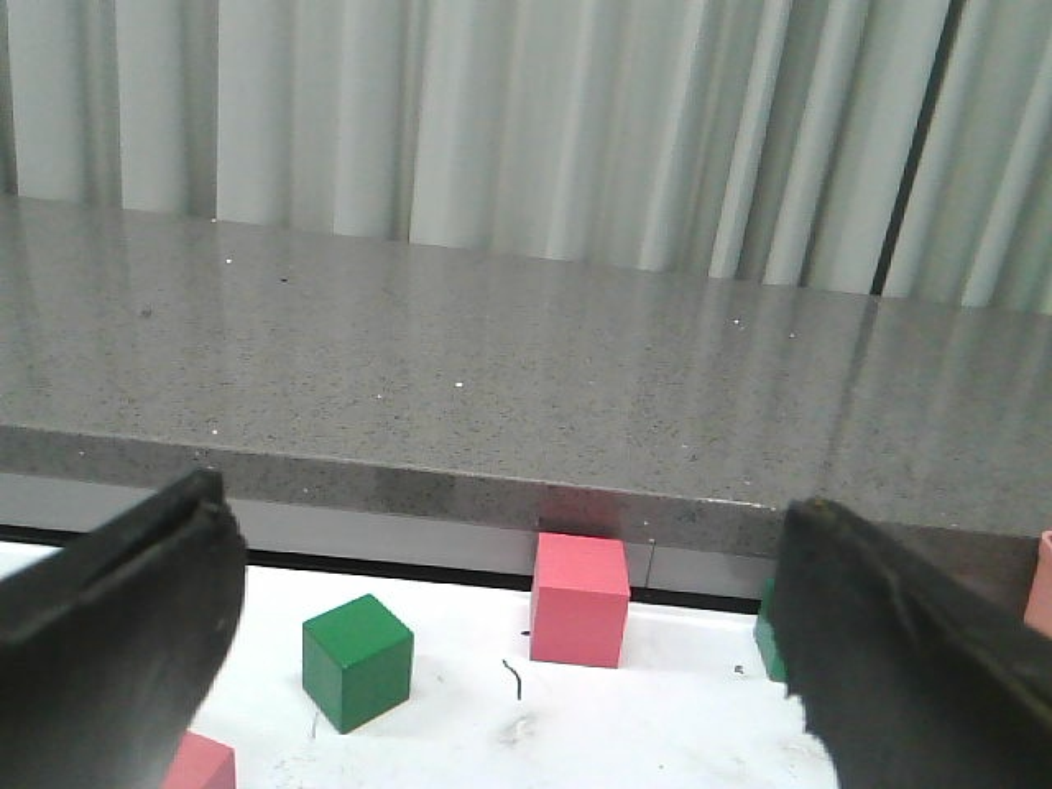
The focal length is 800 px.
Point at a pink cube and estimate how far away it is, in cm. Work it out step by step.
Location: (579, 604)
Opposite edges: (573, 663), (586, 538)
Span in pixels = √((586 - 573)² + (663 - 538)²) = 126 px
True span ≈ 8.2 cm
Distance from the camera = focal length × true span / span in pixels = 800 × 8.2 / 126 = 52.1 cm
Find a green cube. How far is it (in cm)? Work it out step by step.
Location: (355, 645)
Opposite edges: (304, 687), (411, 634)
Span in pixels = √((411 - 304)² + (687 - 634)²) = 119 px
True span ≈ 7.3 cm
Distance from the camera = focal length × true span / span in pixels = 800 × 7.3 / 119 = 49.1 cm
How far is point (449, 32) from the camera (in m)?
1.04
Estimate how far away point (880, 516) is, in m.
0.57
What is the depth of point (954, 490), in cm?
62.0
